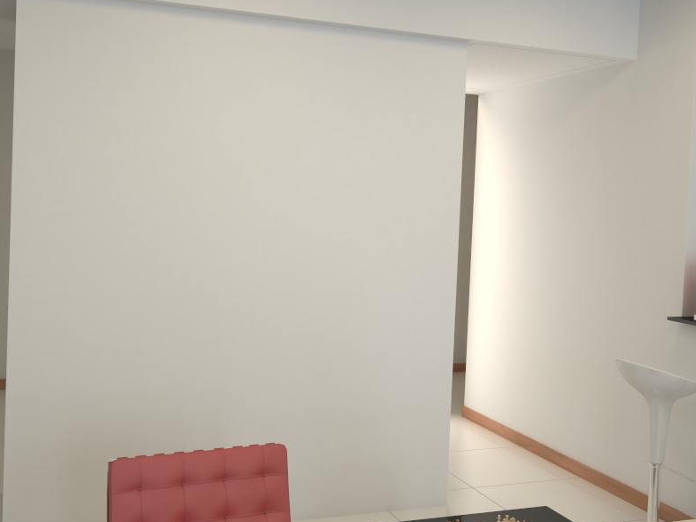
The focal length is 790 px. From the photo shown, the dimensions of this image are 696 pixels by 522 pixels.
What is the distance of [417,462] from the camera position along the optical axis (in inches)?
186

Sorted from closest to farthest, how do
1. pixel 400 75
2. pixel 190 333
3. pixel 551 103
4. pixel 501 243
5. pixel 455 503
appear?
1. pixel 190 333
2. pixel 400 75
3. pixel 455 503
4. pixel 551 103
5. pixel 501 243

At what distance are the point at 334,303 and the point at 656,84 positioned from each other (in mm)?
2385

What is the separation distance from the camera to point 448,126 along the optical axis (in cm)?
463

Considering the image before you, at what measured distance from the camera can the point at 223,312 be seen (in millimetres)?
4200

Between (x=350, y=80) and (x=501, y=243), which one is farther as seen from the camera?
(x=501, y=243)

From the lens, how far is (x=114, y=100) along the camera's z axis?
3894mm

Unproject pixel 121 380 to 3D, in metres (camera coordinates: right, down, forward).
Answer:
(-1.17, 0.61, 4.02)

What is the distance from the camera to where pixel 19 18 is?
370 cm

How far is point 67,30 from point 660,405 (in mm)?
3628

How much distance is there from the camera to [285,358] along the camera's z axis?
4.36 m

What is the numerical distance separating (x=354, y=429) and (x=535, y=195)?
8.04 ft

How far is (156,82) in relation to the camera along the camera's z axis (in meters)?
3.97

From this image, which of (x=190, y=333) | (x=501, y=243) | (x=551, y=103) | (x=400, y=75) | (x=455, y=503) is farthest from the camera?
(x=501, y=243)

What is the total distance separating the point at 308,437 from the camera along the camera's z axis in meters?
4.44

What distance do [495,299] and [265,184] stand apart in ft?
9.36

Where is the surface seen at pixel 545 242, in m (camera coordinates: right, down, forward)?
(1.45, -0.14, 5.85)

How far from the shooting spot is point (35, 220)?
3800 mm

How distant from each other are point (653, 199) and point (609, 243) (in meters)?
0.47

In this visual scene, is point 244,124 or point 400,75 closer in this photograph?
point 244,124

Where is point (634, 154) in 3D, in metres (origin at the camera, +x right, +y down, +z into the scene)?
(1.80, -0.67, 5.02)

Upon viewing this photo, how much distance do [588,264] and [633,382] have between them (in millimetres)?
1297

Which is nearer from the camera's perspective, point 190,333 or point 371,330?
point 190,333
